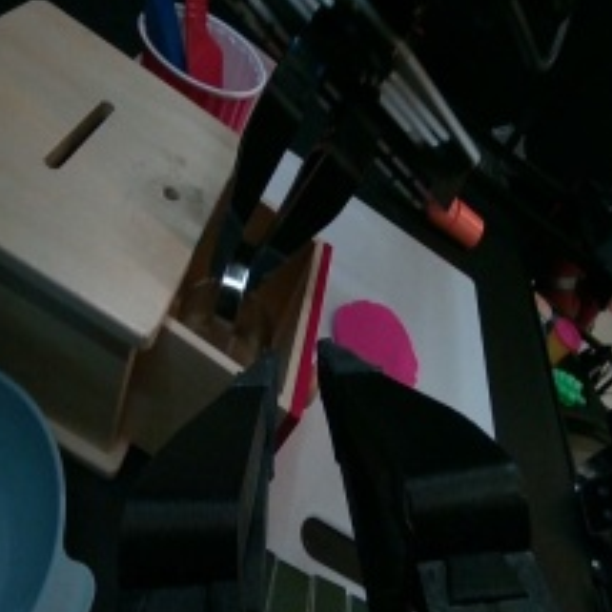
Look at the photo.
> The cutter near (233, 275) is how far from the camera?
211mm.
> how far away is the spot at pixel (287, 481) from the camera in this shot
278mm.
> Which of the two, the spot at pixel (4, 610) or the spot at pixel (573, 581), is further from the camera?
The spot at pixel (573, 581).
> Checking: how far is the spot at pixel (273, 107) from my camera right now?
194mm.
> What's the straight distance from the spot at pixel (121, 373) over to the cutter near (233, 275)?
59mm.
